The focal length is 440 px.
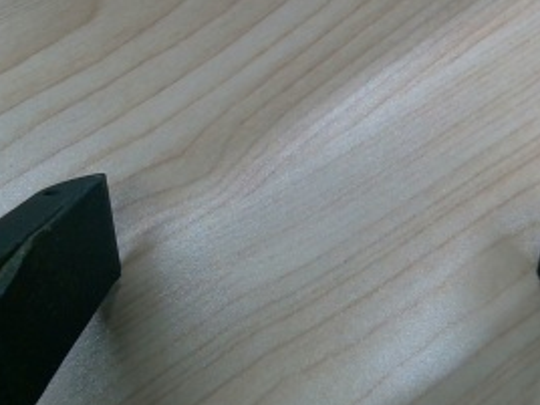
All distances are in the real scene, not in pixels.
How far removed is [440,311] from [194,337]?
0.186ft

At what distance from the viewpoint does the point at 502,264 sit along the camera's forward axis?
0.343 feet

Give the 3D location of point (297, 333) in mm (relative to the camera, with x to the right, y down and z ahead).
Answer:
(6, 30, 100)

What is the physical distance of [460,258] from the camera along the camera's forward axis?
10.7 centimetres

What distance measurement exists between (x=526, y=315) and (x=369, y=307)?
3.5 cm

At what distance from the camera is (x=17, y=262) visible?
0.210ft

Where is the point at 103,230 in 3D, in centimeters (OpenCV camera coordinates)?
(-3.3, 0.5, 8.8)

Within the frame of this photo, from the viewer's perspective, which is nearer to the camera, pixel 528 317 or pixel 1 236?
pixel 1 236

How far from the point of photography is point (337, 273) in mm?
106

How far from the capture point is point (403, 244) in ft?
0.357

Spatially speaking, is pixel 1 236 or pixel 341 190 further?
pixel 341 190

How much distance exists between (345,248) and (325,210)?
11 millimetres

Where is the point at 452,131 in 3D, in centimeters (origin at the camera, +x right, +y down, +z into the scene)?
(5.4, -2.1, 12.5)

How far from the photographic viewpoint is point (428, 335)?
99 millimetres

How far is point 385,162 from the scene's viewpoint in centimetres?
12.1

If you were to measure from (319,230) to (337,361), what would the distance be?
1.25 inches

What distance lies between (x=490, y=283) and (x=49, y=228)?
9.5cm

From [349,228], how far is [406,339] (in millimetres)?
30

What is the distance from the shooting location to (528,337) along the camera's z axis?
9.4 centimetres

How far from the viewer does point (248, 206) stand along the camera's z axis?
0.377 feet

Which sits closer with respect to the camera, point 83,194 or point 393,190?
point 83,194
